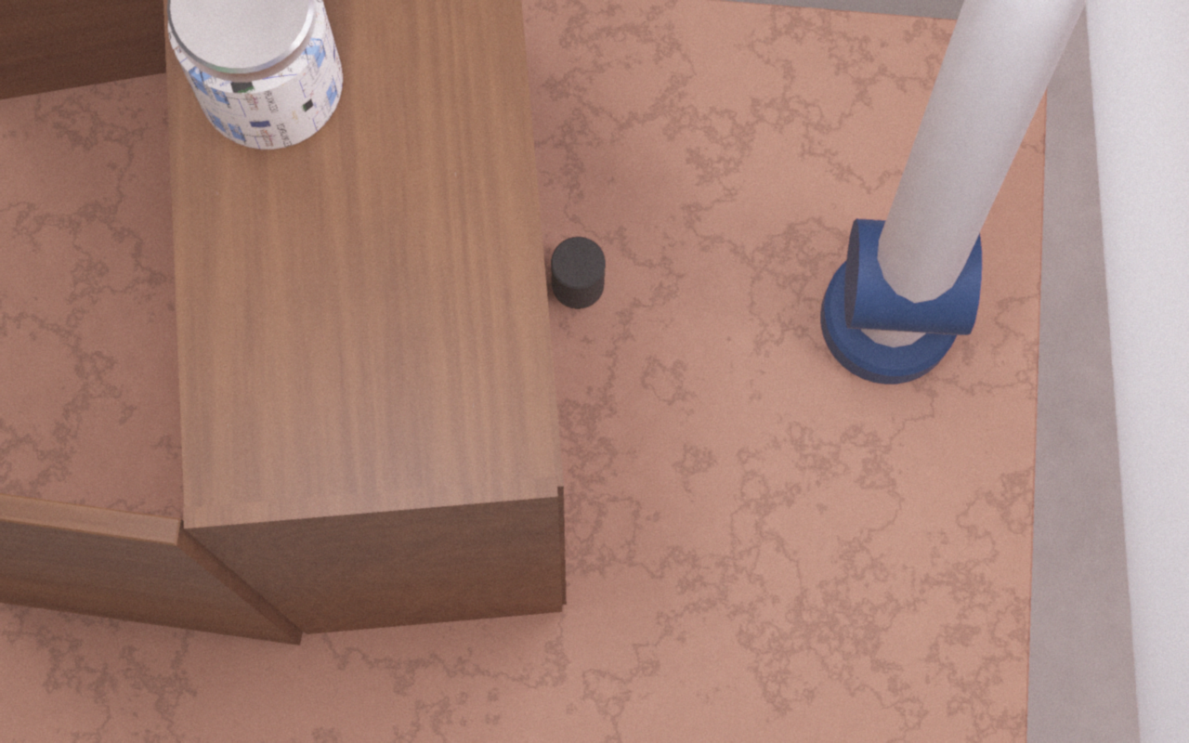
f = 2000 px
<question>Estimate the camera's range to the cylinder at 578,272. (in centimetres) Roughly is fine.</question>
<answer>149</answer>
<question>what is distance of pixel 265,107 to the camera
(in centimetres) Roughly is fine.</question>
<answer>100</answer>
<question>Depth comparison between pixel 233,633 and pixel 555,416: which is farther?</question>
<answer>pixel 233,633</answer>
<question>From where this photo was taken, how far away is pixel 166,283 in centimetres? Roughly is fine.</question>
<answer>154</answer>
<question>Depth estimate for pixel 854,121, please. (in centimetres) Roughly is fine.</question>
<answer>158</answer>
